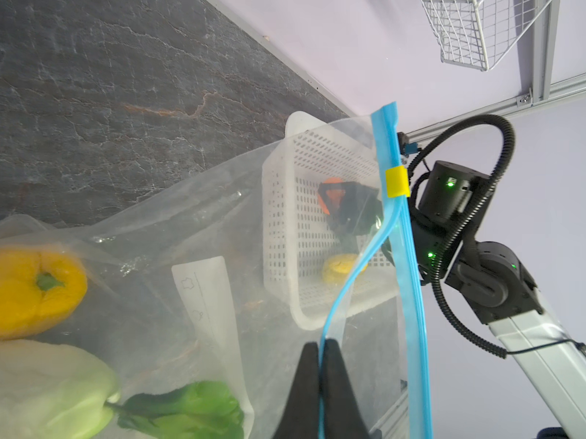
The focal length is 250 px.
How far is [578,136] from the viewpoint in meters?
0.524

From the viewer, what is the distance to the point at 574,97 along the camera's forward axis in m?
0.527

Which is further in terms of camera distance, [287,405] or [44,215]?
[44,215]

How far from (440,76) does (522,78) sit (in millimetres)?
199

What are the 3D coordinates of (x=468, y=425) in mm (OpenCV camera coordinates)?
(479, 524, 635)

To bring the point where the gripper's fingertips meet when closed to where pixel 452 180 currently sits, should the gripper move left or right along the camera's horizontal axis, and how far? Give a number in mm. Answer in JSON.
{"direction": "right", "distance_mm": 169}

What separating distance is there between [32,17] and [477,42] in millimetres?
442

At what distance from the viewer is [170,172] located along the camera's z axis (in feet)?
1.021

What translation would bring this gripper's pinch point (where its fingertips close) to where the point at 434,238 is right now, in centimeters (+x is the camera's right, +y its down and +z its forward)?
(16.1, -2.9, 18.6)

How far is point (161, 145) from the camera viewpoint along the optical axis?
1.006 feet

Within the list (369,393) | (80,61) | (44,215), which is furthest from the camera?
(369,393)

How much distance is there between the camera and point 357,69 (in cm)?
53.2

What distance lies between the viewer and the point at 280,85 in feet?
1.506

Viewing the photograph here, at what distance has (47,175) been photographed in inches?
9.41

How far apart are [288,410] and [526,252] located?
787 millimetres

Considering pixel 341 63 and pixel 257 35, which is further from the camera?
pixel 341 63

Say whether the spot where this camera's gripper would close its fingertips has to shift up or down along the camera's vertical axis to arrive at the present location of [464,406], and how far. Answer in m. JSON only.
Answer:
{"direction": "down", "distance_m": 0.434}

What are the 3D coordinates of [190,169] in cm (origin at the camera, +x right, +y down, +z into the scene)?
(-12.9, -6.0, 32.8)

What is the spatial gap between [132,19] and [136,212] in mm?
208

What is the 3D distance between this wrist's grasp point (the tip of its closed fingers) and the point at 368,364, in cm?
58.0

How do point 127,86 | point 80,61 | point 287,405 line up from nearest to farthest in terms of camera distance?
point 287,405
point 80,61
point 127,86

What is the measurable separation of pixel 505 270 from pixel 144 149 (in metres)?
0.414

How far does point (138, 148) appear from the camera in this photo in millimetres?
290

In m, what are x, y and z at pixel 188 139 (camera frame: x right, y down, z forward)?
(-0.132, -0.097, 0.330)

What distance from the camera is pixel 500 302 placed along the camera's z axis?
243 millimetres

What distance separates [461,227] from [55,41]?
442mm
